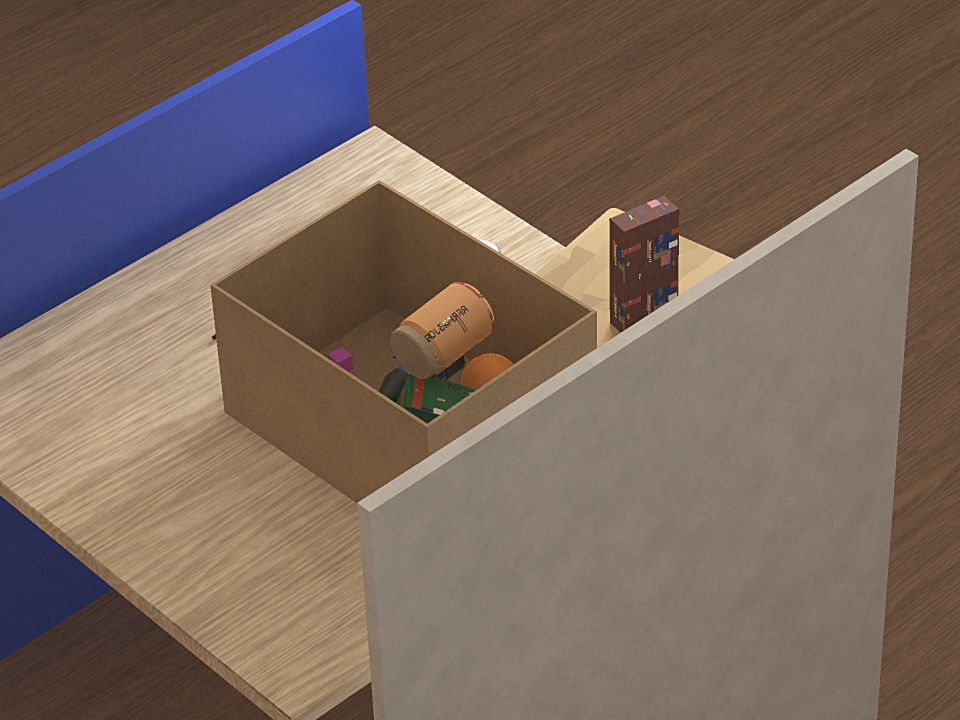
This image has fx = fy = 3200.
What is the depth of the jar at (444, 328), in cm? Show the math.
True size ≈ 13.5 cm
Endpoints: (400, 363), (483, 298)
Size in pixels = √((483 − 400)² + (363 − 298)²) = 105 px
Distance from the camera = focal length × true size ÷ size in pixels = 3200 × 13.5 ÷ 105 = 411.4 cm
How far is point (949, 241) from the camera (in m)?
5.434
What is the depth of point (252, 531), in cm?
408.3
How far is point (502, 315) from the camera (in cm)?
420.5
